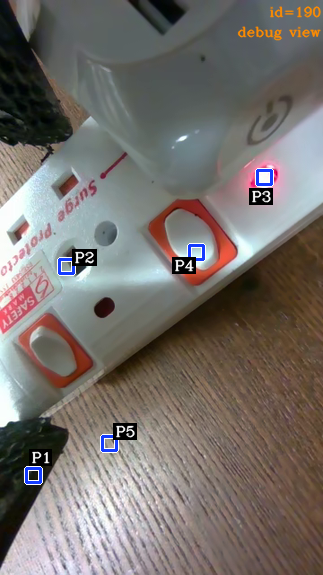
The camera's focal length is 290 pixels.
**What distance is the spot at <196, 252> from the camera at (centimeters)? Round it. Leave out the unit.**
8

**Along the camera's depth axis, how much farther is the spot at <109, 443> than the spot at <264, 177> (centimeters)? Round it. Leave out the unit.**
4

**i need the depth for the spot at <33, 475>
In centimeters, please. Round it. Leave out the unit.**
7

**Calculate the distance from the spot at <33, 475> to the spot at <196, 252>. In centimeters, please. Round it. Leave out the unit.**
7

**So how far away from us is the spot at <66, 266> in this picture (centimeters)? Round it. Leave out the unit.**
9

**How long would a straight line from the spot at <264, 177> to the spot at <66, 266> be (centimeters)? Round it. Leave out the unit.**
6

